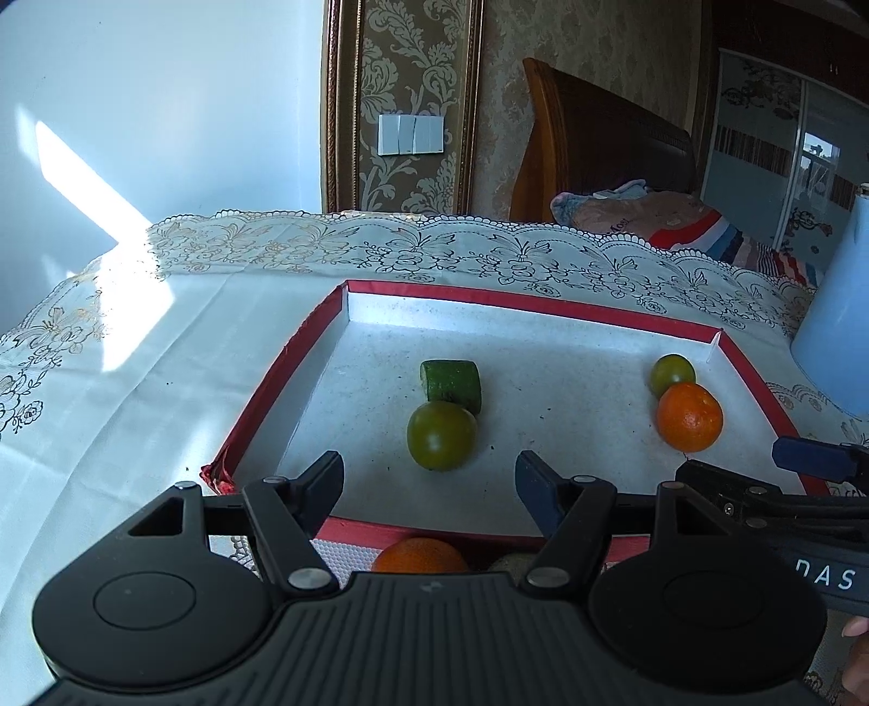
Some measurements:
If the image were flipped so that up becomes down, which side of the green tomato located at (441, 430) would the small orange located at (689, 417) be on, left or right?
right
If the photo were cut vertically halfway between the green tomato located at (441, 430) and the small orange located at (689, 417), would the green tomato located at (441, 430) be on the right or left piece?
left
